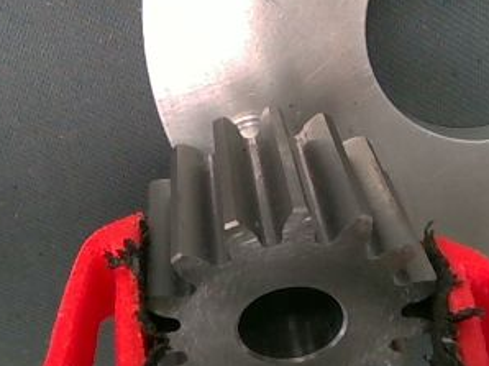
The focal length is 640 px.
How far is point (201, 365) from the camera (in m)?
0.091
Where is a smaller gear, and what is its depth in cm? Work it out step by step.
Position in the image: (287, 265)
Edges: (150, 261), (429, 261)
Size in pixels = 429 - 150 = 279 px
True size ≈ 3.8 cm
Distance from the camera = focal length · true size / size in pixels = 640 · 3.8 / 279 = 8.7 cm
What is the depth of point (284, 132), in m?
0.101
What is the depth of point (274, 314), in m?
0.094
